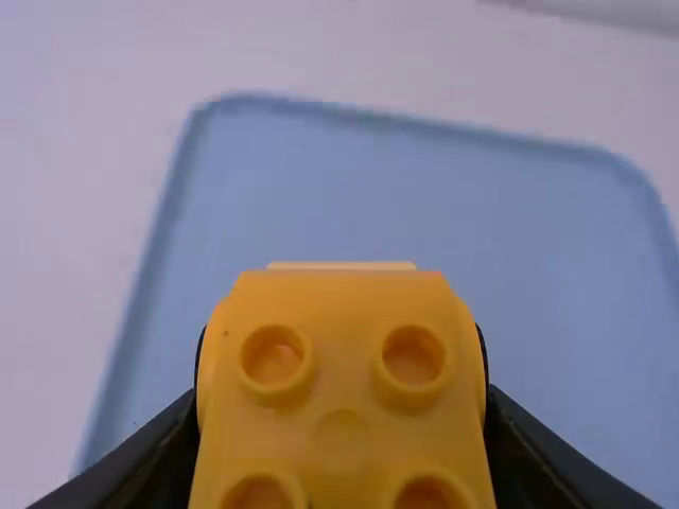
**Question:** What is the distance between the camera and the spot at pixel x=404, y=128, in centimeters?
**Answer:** 24.7 centimeters

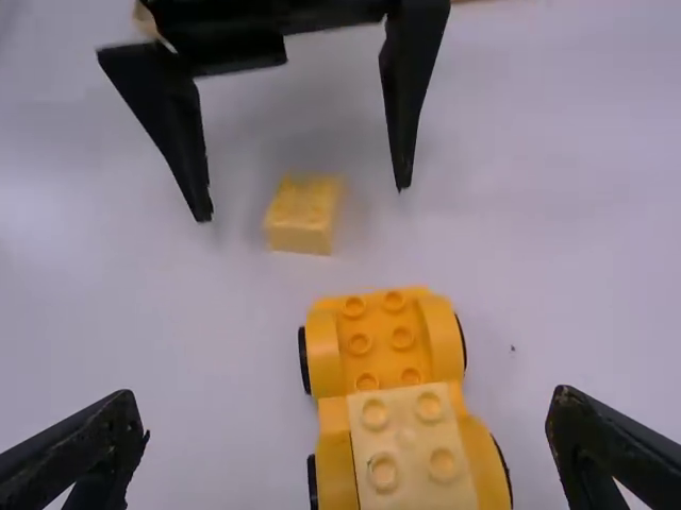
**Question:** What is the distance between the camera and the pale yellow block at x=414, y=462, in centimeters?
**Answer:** 11.3 centimeters

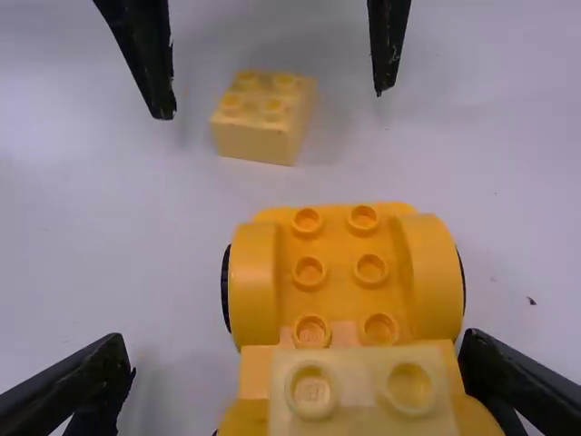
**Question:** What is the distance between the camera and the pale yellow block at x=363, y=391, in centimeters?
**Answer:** 6.2 centimeters

